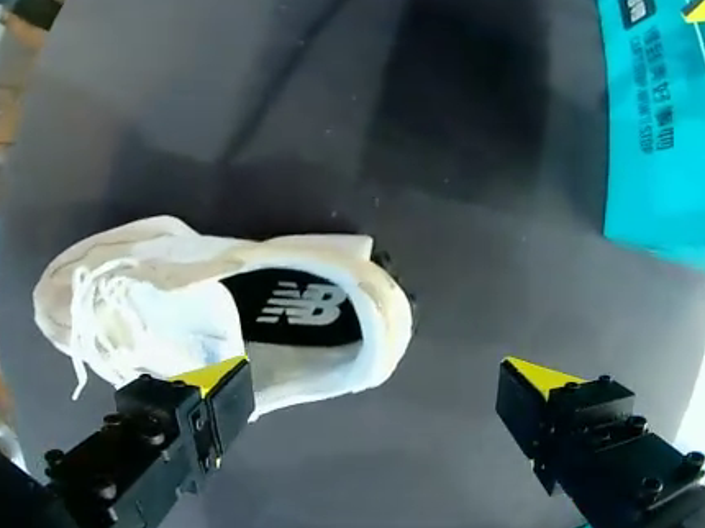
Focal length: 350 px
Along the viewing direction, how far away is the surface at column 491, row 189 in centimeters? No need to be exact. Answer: roughly 26 cm
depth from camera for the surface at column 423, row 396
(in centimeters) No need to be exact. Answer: roughly 27 cm
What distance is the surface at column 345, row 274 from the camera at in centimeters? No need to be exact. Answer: roughly 16 cm
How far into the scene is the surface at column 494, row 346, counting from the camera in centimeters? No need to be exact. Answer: roughly 27 cm
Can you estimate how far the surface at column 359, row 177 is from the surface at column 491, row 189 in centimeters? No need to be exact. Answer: roughly 11 cm
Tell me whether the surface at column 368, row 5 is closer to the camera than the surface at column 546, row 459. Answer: no
